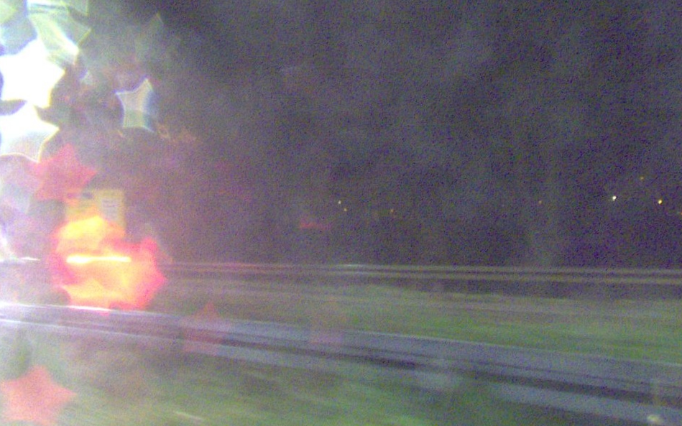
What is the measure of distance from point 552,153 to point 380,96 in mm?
18257

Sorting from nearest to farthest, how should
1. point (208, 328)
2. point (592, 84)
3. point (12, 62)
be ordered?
point (12, 62) → point (208, 328) → point (592, 84)

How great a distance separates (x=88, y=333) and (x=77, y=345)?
0.22m

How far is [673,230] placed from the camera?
3312 cm

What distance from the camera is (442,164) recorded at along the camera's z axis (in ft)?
70.3

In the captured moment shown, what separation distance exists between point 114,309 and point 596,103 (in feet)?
44.1

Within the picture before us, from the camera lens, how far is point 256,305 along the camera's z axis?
5.72 metres

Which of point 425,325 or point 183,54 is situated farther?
point 425,325

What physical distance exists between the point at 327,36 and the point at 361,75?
6.3 inches

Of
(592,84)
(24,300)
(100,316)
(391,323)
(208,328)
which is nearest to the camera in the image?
(391,323)

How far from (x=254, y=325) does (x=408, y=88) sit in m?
3.10

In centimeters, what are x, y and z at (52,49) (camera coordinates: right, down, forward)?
(-81, -44, 204)

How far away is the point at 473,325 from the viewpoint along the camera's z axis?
15.3 ft

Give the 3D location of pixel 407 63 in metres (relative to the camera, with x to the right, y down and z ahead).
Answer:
(0.21, -0.46, 2.31)

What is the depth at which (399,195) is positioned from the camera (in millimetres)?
25301

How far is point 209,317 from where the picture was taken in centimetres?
543

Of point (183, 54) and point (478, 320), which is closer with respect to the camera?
point (183, 54)

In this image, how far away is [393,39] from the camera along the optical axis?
7.72 ft

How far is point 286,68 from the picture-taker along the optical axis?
6.74 ft

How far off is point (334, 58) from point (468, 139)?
64.7 feet

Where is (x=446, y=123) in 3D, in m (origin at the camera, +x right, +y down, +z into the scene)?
(3.21, -2.60, 21.80)

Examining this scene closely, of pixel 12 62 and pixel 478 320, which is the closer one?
pixel 12 62

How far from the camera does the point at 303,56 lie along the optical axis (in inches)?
86.8
